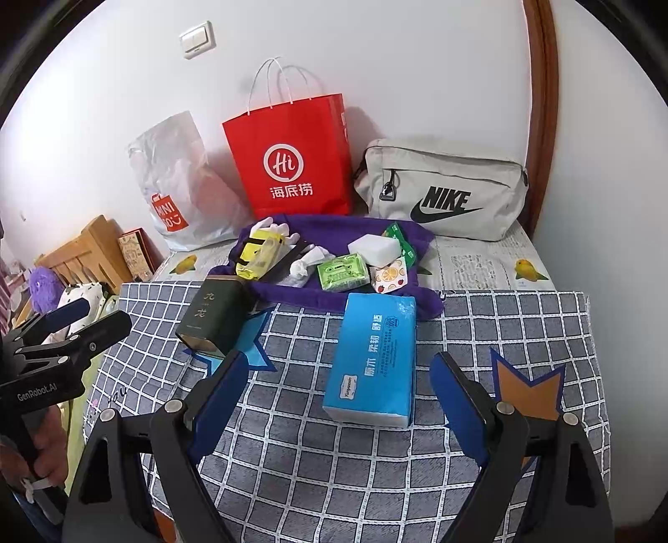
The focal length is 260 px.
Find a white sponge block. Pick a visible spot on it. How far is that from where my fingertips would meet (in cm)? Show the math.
Where the fingertips would meet: at (341, 355), depth ≈ 12.9 cm
White sponge block: at (376, 251), depth ≈ 40.7 cm
Forward = object depth − fingertip depth = 40.7 − 12.9 = 27.8 cm
Right of the fingertips ≈ 5.9 cm
Down from the fingertips ≈ -8.9 cm
Distance = √(forward² + right² + down²) = √(27.8² + 5.9² + (-8.9)²) = 29.8 cm
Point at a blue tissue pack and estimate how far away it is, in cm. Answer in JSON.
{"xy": [370, 387], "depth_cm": 24.2}
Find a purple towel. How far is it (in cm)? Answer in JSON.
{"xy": [332, 232], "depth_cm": 52.2}
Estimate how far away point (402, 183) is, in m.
0.452
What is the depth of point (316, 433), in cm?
26.2
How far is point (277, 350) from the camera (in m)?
0.353
